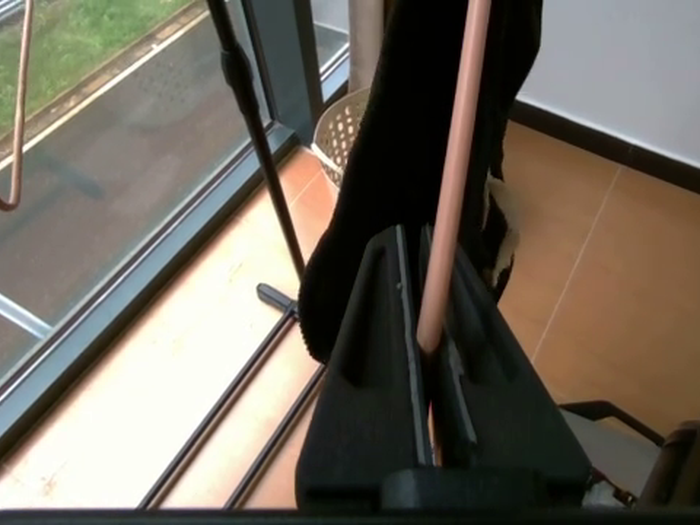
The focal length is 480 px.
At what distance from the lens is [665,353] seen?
46.97 inches

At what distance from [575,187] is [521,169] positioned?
18.1cm

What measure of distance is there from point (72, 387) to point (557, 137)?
1682 mm

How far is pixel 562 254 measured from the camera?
1.371 meters

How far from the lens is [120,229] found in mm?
1272

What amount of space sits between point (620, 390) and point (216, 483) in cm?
102.4

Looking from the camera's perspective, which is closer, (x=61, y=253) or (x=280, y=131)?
(x=61, y=253)

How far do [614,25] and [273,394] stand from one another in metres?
1.355

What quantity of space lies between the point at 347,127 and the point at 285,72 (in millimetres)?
270

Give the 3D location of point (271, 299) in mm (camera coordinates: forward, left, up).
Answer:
(1344, 216, -104)

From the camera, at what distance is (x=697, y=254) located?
133.2cm

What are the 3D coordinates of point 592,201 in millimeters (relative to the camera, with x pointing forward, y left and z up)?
(1457, -774, 193)

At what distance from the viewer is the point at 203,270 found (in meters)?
1.462

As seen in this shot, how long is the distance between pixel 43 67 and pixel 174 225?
0.583 m

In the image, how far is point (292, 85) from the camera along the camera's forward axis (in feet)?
4.789

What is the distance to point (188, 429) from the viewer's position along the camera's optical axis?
1.213m

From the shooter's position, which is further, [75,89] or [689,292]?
[689,292]

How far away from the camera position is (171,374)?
1.300 m

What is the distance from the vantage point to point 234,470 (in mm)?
1148

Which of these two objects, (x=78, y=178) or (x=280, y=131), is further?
(x=280, y=131)

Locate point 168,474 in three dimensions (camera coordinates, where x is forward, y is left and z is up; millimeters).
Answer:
(1150, 432, -508)
